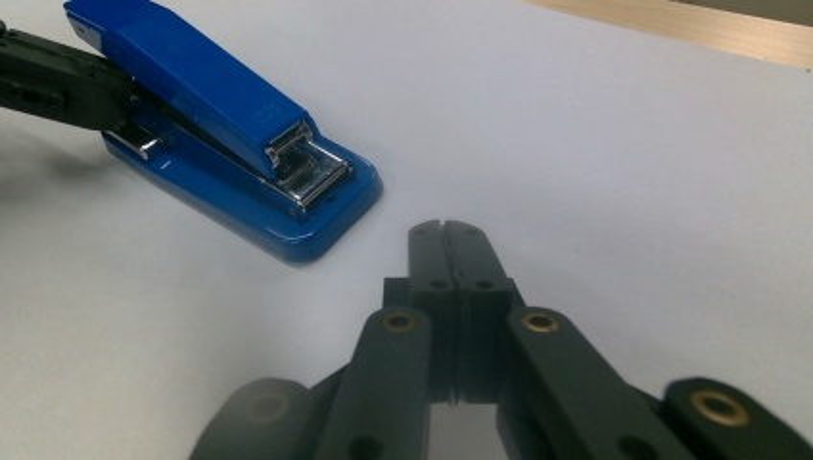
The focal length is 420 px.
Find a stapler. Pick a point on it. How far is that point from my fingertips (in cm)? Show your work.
Where the fingertips would meet: at (438, 253), depth ~ 11.2 cm
Stapler: at (208, 129), depth ~ 14.6 cm
Ahead = object depth - fingertip depth = 14.6 - 11.2 = 3.4 cm
Right of the fingertips ~ -7.9 cm
Down from the fingertips ~ -4.2 cm
Straight-line distance = sqrt(ahead**2 + right**2 + down**2) = sqrt(3.4**2 + (-7.9)**2 + (-4.2)**2) = 9.6 cm
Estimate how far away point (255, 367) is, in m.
0.123
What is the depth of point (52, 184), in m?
0.178
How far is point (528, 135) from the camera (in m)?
0.182
